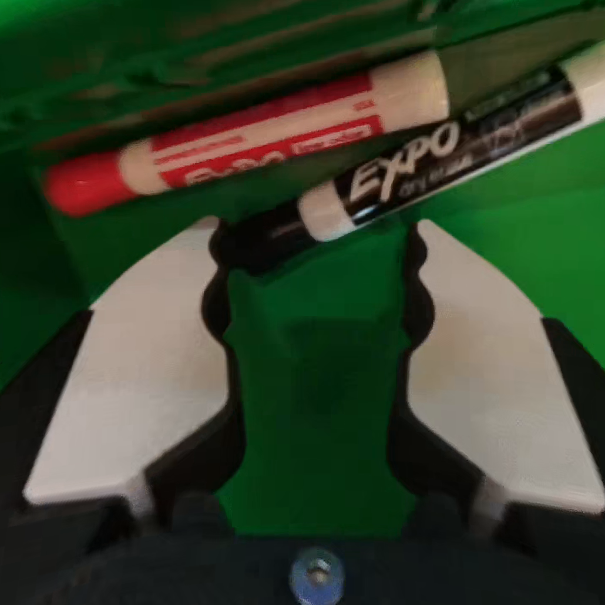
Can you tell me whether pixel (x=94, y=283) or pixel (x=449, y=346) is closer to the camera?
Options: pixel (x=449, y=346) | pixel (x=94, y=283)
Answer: pixel (x=449, y=346)
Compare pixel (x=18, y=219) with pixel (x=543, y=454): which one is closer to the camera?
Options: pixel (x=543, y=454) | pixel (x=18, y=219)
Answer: pixel (x=543, y=454)
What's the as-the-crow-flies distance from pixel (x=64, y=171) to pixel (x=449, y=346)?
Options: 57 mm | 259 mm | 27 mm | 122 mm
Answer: 122 mm
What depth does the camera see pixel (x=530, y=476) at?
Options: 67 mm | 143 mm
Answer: 67 mm
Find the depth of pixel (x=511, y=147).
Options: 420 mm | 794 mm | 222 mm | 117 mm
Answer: 117 mm
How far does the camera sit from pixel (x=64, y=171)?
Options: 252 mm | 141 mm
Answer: 141 mm
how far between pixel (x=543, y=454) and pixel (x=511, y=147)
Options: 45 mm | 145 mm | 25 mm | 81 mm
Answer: 81 mm
